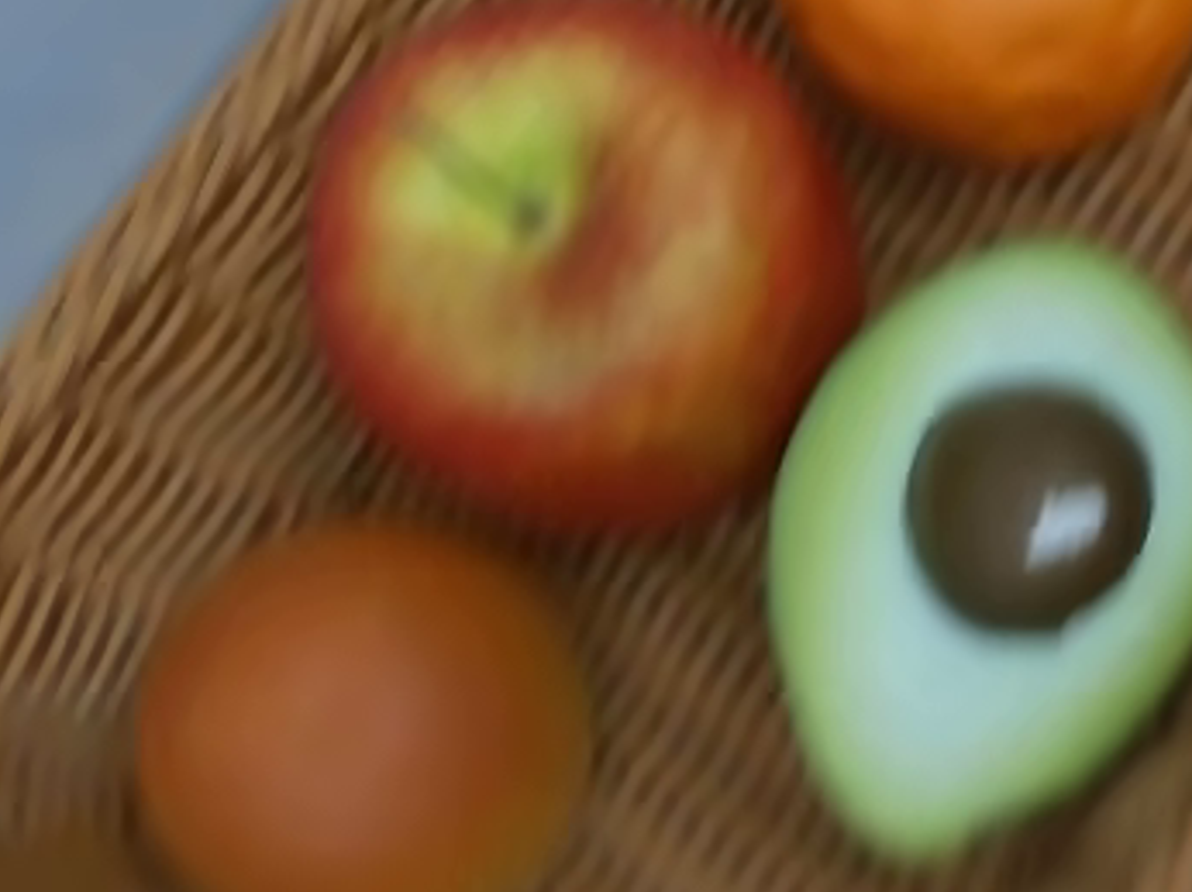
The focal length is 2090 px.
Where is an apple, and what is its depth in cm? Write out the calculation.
Pixel: (587, 294)
Opposite edges: (311, 261), (859, 261)
Size in the image = 859 − 311 = 548 px
Physical size ≈ 7.2 cm
Distance = focal length × physical size / size in the image = 2090 × 7.2 / 548 = 27.5 cm
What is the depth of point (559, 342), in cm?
26.5
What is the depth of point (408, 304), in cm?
26.9
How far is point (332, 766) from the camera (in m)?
0.280
